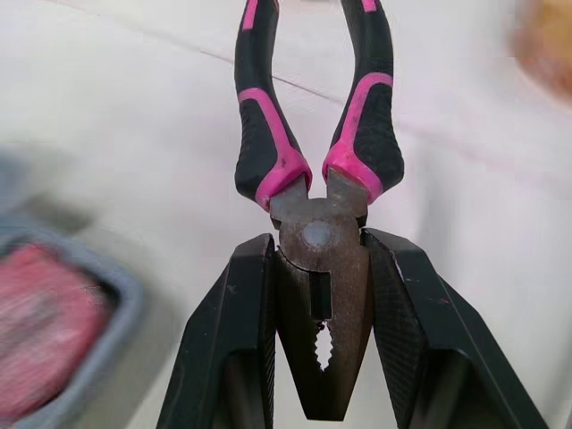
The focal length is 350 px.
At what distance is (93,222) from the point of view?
0.18m

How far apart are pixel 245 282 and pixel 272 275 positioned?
1.0cm

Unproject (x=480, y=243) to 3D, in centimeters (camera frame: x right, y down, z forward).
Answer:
(10.5, 1.6, 18.9)

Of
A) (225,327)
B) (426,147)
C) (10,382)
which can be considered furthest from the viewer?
(426,147)

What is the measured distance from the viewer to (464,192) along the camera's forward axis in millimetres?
211

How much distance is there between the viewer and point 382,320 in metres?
0.08

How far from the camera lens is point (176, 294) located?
0.16 meters

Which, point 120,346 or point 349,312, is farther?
point 120,346

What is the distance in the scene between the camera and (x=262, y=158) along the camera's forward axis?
101 mm

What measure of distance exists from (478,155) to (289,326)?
0.20 metres

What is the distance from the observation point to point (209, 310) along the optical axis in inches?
2.61

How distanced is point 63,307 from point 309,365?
0.11 meters

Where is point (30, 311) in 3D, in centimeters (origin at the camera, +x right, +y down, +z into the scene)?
(-10.3, 3.9, 13.7)

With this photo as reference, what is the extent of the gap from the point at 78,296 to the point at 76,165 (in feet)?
0.32

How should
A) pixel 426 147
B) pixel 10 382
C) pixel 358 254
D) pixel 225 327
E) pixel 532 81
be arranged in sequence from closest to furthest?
pixel 225 327, pixel 358 254, pixel 10 382, pixel 426 147, pixel 532 81

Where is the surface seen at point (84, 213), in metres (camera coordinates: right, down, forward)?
(-0.110, -0.001, 0.187)

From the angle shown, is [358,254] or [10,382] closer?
[358,254]

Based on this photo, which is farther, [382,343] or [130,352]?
[130,352]

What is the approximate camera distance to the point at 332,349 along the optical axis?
8.0 cm

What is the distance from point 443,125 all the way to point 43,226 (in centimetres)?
25.0

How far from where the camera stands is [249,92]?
0.363ft

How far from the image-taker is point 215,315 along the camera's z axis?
6.5cm

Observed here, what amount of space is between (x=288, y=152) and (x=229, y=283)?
45 millimetres
